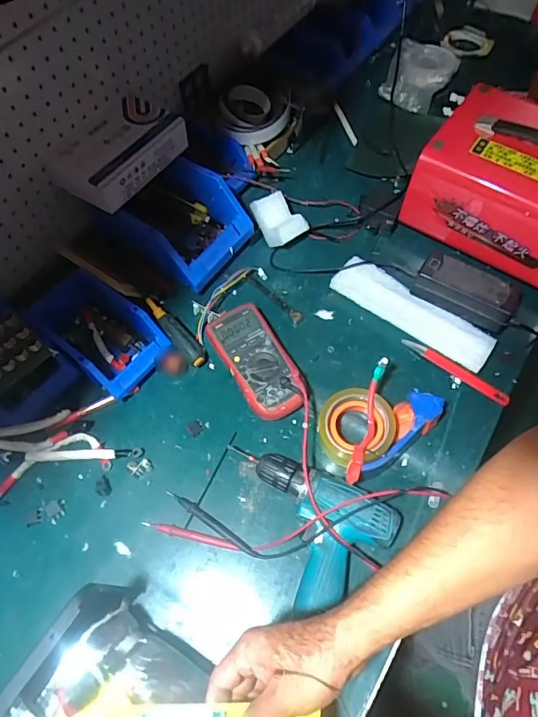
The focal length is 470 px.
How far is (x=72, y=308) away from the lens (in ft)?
2.326

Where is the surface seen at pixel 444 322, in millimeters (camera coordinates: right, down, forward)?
(270, -55, 724)

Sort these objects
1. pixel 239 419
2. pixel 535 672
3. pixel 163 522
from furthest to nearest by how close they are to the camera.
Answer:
pixel 239 419 → pixel 163 522 → pixel 535 672

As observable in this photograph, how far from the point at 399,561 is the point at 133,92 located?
2.423ft

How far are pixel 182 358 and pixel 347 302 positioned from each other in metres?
0.273

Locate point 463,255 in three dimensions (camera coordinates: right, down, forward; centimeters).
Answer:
(32.4, -17.2, 78.0)

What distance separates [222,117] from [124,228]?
266 mm

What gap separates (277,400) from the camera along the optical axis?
0.643 m

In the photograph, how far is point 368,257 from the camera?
76.9 cm

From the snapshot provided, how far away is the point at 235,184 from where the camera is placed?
0.815 metres

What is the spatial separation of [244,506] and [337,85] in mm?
789

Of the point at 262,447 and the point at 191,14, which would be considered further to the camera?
the point at 191,14

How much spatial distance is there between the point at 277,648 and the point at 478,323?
0.541 meters

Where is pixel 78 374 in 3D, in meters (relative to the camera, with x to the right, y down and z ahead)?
(-0.270, 0.023, 0.667)

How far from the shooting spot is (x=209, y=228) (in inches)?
30.66

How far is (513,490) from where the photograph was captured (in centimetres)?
34.9

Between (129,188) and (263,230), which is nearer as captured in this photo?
(129,188)

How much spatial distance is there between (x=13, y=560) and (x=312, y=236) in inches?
25.37

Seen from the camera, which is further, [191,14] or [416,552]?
[191,14]

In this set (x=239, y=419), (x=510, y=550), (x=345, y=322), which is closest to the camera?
(x=510, y=550)

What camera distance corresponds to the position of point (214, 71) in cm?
80.8

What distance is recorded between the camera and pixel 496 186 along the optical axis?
0.673 metres

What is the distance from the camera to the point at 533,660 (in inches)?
11.33
